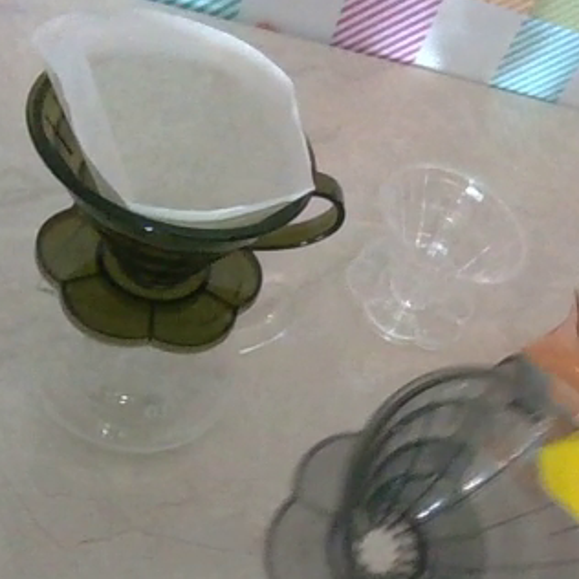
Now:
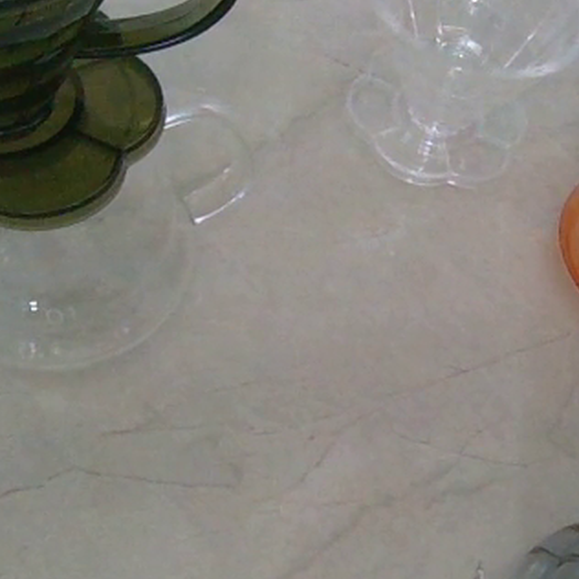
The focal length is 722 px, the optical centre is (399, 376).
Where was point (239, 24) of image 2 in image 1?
hidden
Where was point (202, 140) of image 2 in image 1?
hidden
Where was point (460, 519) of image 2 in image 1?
out of view
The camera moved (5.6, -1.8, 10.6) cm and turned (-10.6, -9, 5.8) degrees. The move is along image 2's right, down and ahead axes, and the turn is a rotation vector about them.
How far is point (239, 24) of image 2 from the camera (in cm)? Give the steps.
In image 1: hidden, so can't triangulate
Depth by eye ≈ 39.1 cm
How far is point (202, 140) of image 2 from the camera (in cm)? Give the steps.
In image 1: hidden, so can't triangulate
Depth by eye ≈ 35.3 cm
